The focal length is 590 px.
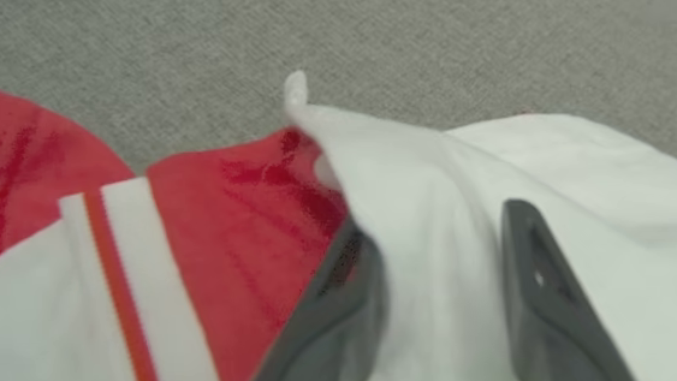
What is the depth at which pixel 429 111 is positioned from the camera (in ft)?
0.594

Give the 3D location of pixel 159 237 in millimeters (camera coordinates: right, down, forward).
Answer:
(-37, 10, 133)

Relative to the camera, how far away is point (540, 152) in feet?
0.530

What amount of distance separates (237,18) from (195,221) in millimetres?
92

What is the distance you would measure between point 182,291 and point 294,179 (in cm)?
3.6

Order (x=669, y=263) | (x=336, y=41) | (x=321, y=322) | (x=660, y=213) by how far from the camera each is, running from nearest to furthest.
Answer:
(x=321, y=322), (x=669, y=263), (x=660, y=213), (x=336, y=41)

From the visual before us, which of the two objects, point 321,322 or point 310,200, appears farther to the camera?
point 310,200

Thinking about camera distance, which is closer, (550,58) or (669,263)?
(669,263)

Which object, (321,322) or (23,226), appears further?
(23,226)

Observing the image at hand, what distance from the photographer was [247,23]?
0.657ft

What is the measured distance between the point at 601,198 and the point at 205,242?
3.95 inches

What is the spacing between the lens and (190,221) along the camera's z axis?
135 mm

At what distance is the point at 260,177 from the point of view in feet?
0.475

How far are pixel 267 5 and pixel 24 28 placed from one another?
71mm

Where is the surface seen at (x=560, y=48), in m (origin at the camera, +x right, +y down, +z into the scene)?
(0.082, -0.053, 0.209)

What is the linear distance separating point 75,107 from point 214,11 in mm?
56

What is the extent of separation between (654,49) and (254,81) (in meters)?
0.156

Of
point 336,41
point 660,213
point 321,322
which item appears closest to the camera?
point 321,322

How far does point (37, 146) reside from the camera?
0.147 meters

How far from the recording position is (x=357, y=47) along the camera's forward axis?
19.7 cm

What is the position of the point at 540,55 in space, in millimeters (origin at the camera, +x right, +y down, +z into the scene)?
(73, -49, 205)

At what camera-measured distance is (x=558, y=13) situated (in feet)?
0.734

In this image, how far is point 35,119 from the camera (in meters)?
0.149
